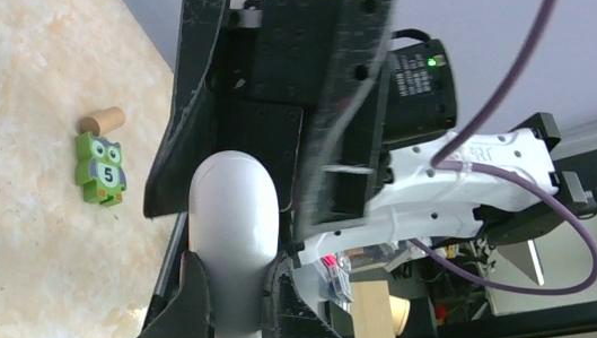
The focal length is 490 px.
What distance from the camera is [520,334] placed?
4045mm

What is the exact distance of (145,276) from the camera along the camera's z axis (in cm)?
51.7

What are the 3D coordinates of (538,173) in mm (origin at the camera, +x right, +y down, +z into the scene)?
(207, 5, 449)

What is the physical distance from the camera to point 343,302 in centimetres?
107.3

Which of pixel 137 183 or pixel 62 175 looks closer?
pixel 62 175

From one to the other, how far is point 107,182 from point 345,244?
25.7 cm

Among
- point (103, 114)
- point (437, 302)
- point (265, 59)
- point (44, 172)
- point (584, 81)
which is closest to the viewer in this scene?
point (265, 59)

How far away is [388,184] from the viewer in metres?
0.40

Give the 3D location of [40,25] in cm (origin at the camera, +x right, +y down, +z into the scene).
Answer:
(-26.5, -14.7, 48.3)

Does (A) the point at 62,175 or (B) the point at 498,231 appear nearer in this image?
(A) the point at 62,175

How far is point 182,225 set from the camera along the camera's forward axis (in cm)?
60.8

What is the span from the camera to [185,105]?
193 mm

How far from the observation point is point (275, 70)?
22.6cm

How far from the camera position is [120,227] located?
50.1 cm

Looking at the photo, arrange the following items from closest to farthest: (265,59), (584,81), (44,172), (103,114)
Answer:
(265,59), (44,172), (103,114), (584,81)

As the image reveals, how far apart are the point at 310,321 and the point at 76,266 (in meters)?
0.40

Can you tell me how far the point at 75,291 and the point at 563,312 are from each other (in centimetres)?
440.3

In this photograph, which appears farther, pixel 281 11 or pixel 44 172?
pixel 44 172

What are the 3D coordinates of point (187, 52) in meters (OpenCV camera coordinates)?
(-0.049, -0.050, 0.212)

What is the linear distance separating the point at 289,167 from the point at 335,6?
74mm

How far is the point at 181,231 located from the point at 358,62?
44.5 centimetres

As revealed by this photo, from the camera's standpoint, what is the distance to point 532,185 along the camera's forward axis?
1.439ft

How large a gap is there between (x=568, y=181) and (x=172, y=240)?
0.41m
